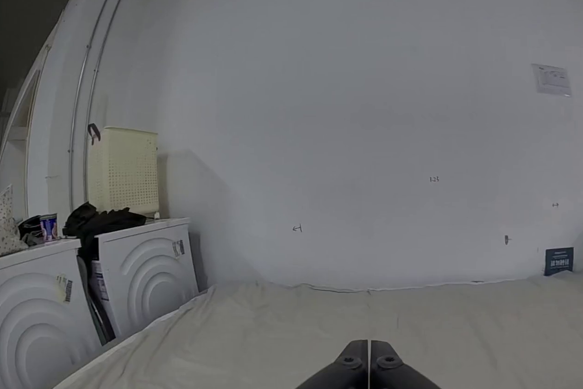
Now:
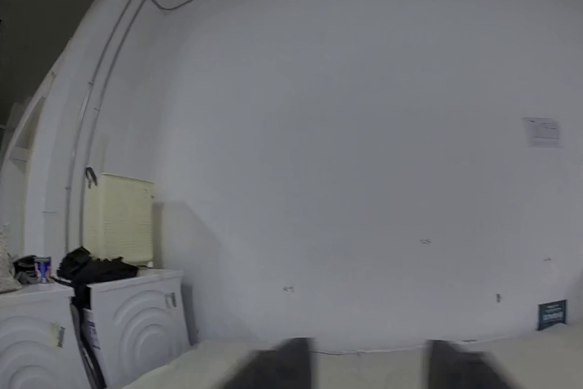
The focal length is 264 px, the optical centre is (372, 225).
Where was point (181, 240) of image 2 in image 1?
[187, 188]
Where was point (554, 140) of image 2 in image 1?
[563, 88]
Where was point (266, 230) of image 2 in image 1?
[273, 170]
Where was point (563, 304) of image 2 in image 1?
[570, 251]
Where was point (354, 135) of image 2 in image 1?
[362, 74]
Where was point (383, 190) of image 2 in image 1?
[392, 127]
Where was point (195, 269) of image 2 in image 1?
[202, 215]
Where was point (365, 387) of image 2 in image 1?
[376, 320]
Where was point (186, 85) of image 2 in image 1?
[188, 36]
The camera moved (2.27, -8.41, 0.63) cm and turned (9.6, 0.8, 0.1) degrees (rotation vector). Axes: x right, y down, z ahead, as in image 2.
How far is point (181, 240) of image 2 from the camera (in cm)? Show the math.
Match in image 1: (187, 188)
Lens distortion: too large to triangulate
Estimated depth ≈ 125.1 cm
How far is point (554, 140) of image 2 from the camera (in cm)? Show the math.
Match in image 1: (563, 88)
Lens distortion: too large to triangulate
Estimated depth ≈ 109.1 cm
